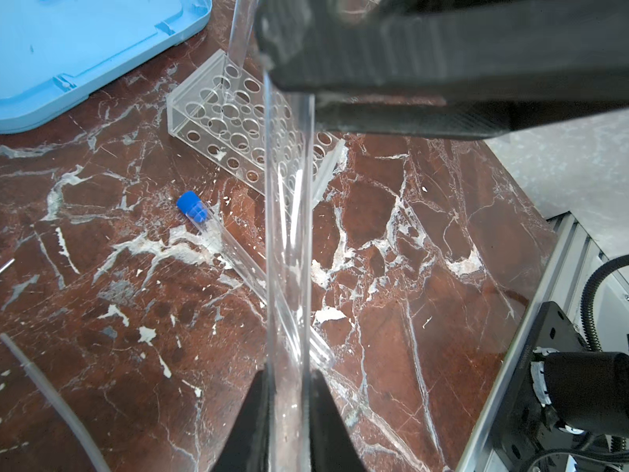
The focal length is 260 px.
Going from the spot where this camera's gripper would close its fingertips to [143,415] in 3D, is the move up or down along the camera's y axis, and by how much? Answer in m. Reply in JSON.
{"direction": "down", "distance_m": 0.046}

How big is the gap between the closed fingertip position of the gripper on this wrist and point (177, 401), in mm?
104

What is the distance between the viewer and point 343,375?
20.8cm

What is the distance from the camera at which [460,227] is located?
34.1 centimetres

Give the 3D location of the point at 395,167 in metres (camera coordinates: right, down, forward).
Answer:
(0.095, -0.076, 0.327)

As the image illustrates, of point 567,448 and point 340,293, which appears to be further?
point 567,448

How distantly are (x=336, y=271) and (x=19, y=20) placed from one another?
0.309m

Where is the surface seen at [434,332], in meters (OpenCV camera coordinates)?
(0.112, 0.086, 0.264)

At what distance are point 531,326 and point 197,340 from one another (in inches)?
14.37

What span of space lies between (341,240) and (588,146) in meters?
0.449

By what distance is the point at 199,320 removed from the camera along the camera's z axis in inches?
6.85

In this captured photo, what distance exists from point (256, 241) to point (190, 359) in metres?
0.091

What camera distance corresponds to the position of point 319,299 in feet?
0.725

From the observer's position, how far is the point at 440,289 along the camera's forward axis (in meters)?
0.288

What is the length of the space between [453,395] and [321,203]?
20.0 cm

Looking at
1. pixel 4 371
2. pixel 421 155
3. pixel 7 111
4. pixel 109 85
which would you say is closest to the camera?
pixel 4 371

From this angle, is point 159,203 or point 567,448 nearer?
point 159,203

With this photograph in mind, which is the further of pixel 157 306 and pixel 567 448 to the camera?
pixel 567 448

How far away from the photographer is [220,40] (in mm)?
272

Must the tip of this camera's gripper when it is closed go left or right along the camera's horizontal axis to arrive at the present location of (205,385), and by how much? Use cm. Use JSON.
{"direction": "left", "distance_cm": 6.0}

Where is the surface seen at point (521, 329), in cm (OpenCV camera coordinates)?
(23.0, 9.8, 32.3)

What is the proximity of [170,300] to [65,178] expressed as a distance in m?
0.106

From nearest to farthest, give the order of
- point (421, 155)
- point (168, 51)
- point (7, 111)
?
point (7, 111) → point (168, 51) → point (421, 155)

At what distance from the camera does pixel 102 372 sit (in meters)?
0.141

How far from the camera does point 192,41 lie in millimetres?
254

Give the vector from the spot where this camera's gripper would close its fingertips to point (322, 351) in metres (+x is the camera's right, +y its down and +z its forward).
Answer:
(0.015, 0.033, 0.113)

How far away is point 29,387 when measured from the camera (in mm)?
126
